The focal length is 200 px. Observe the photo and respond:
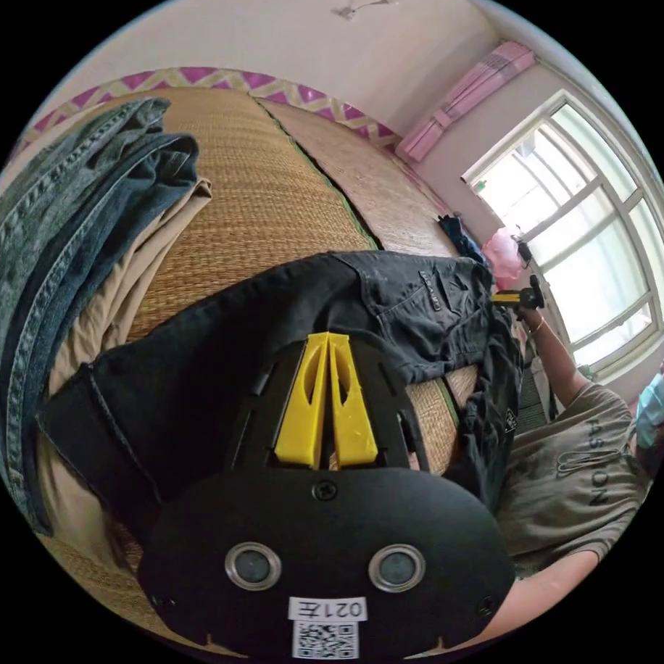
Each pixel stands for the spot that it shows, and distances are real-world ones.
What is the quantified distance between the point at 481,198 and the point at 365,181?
1.492 metres

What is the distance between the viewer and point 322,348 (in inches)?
4.42

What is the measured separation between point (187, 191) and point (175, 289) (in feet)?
0.386

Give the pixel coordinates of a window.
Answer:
(591, 233)

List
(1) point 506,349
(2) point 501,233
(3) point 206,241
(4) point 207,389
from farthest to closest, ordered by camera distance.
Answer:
1. (2) point 501,233
2. (1) point 506,349
3. (3) point 206,241
4. (4) point 207,389

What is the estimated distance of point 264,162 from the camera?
0.299 m

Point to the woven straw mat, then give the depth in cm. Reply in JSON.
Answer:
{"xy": [256, 197], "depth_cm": 24.3}

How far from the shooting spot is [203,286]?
6.34 inches

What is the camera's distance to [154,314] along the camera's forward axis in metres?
0.129

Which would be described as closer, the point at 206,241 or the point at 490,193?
the point at 206,241

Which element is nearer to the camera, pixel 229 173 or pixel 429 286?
pixel 229 173

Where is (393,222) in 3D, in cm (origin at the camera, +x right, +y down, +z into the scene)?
(16.0, -28.1, 46.9)

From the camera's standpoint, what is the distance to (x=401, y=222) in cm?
50.2

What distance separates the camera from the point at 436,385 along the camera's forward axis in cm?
27.9

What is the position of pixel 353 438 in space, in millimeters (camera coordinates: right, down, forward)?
(8, 37, 65)

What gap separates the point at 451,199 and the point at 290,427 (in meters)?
2.072

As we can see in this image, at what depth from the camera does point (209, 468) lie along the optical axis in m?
0.102

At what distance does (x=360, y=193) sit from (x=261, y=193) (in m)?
0.309

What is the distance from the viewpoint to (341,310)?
229 millimetres
